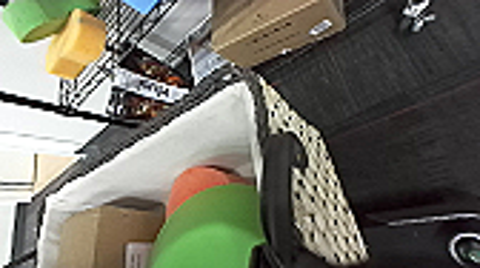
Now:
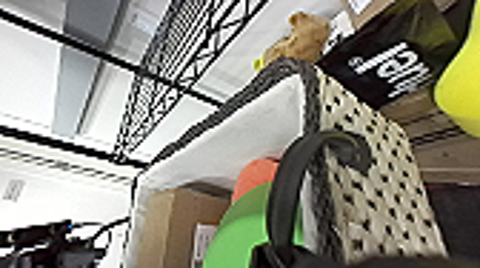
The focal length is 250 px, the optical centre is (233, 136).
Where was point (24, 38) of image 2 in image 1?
out of view
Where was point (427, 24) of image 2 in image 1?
out of view
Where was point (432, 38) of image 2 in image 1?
out of view
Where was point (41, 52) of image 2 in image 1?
out of view
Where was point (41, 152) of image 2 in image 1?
out of view
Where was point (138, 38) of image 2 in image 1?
out of view
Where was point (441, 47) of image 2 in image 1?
out of view
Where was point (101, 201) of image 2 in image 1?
out of view
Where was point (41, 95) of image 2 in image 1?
out of view
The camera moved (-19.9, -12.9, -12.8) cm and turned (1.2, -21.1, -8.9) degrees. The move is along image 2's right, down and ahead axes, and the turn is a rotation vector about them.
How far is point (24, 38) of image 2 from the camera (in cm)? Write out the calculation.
Match in image 1: out of view, so can't triangulate
Depth by eye ≈ 82.1 cm
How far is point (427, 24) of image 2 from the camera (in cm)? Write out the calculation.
Match in image 1: out of view, so can't triangulate
Depth by eye ≈ 29.8 cm
